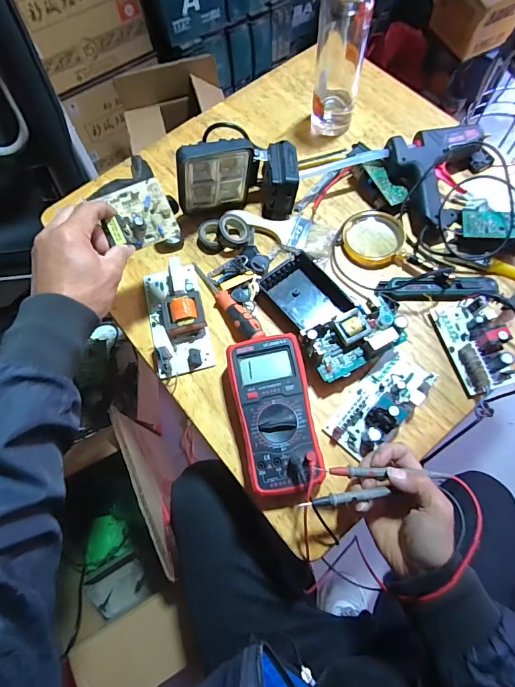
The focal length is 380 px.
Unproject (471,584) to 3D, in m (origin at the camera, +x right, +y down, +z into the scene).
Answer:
(0.210, 0.236, 0.356)

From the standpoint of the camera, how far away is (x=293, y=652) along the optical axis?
46.0 centimetres

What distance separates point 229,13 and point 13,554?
1374mm

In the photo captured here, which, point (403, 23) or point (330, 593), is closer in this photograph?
point (330, 593)

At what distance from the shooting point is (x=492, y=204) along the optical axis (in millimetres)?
597

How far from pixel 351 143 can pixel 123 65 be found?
0.85 m

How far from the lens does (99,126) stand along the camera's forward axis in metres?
1.23

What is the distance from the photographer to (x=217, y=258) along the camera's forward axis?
57.8 centimetres

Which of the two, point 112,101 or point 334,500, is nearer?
point 334,500

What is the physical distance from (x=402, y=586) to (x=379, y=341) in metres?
0.26

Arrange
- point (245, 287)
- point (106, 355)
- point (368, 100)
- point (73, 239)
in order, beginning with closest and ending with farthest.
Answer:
1. point (73, 239)
2. point (245, 287)
3. point (368, 100)
4. point (106, 355)

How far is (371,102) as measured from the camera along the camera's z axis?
0.68 meters

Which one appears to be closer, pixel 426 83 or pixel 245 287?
pixel 245 287

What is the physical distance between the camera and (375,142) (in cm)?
64.0

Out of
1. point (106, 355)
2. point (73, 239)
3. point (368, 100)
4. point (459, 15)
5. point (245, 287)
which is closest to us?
point (73, 239)

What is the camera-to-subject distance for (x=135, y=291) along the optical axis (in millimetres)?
565

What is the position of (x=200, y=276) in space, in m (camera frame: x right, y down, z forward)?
(-0.083, -0.099, 0.563)

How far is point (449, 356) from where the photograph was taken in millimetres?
494

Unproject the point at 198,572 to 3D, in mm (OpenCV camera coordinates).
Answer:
(-79, 307, 496)

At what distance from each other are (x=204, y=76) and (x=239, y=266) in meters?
0.84

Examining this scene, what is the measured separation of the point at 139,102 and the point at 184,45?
0.674 feet

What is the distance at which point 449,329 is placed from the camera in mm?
504

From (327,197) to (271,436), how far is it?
39.6 cm
